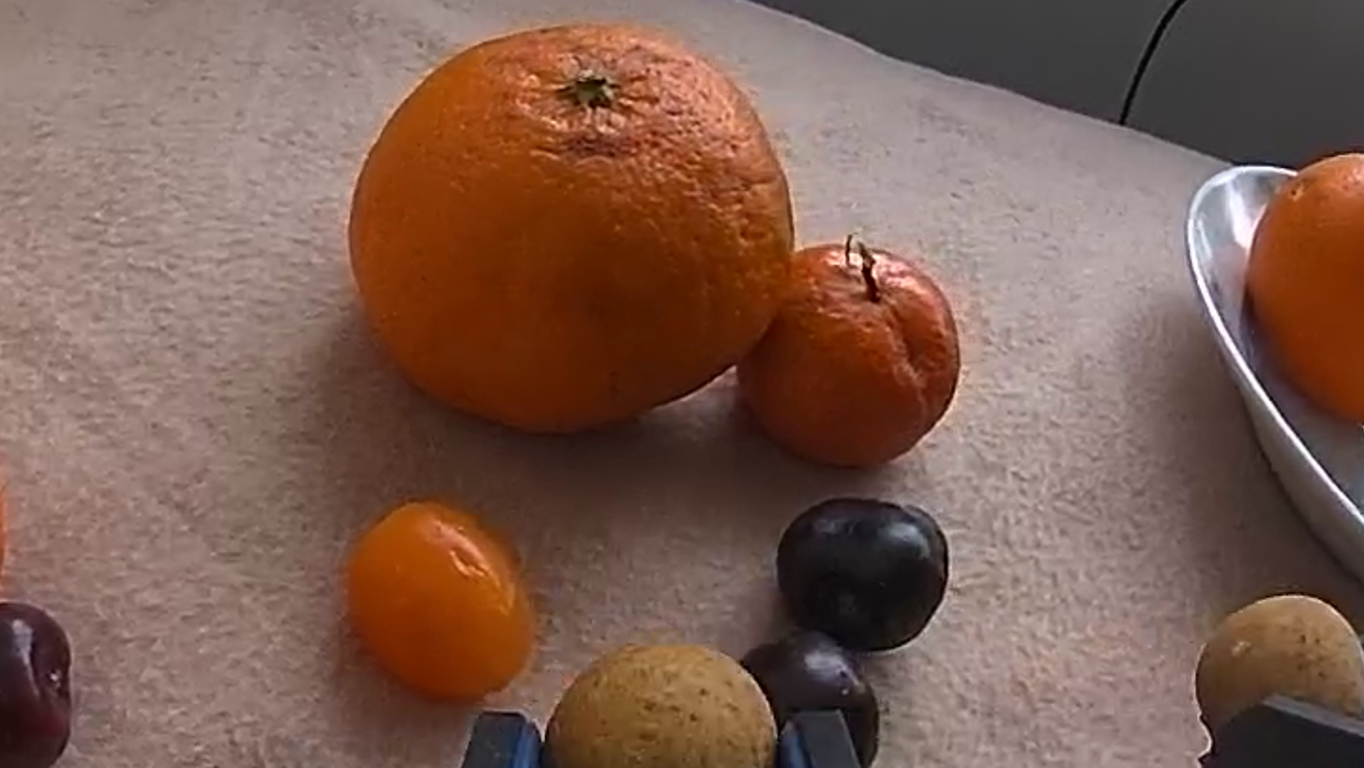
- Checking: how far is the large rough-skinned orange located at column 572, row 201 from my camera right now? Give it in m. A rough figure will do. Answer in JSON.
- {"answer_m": 0.17}
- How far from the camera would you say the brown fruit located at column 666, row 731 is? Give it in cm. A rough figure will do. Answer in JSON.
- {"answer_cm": 11}
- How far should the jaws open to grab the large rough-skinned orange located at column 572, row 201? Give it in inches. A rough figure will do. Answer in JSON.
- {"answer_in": 3}
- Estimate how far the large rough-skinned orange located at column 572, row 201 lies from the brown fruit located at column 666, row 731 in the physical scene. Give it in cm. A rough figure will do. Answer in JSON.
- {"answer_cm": 8}
